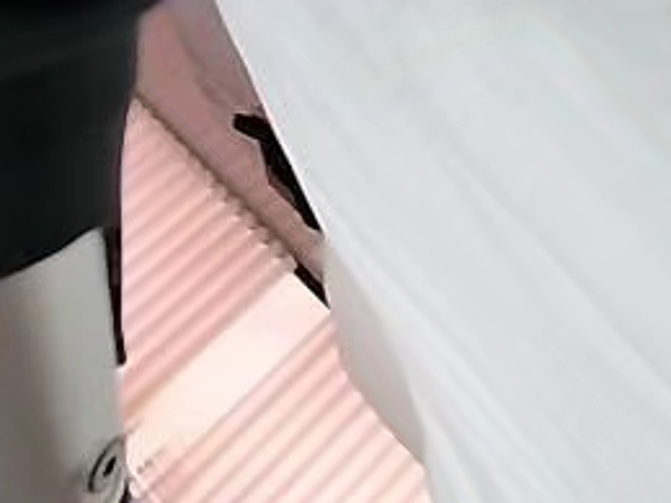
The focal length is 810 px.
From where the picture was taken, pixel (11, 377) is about 6.1 cm away.
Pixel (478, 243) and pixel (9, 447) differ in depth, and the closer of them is pixel (9, 447).
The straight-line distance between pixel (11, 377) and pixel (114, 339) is 1.2 cm.
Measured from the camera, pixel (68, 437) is 6.8 cm away.
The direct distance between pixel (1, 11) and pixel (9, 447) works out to 3.6 cm.
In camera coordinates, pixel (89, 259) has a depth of 6.2 cm.
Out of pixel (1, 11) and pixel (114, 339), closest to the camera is pixel (1, 11).
